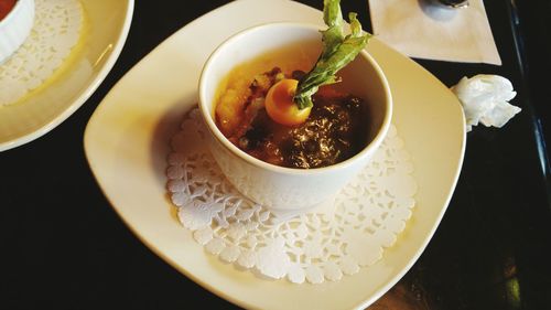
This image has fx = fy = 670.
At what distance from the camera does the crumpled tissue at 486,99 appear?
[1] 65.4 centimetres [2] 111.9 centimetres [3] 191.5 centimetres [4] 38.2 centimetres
4
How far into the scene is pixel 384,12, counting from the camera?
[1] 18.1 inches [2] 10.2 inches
1
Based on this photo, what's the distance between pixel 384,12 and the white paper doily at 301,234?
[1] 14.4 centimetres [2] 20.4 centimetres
2
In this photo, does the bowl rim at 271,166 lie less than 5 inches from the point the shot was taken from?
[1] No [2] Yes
1
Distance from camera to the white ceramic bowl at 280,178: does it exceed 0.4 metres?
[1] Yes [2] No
2
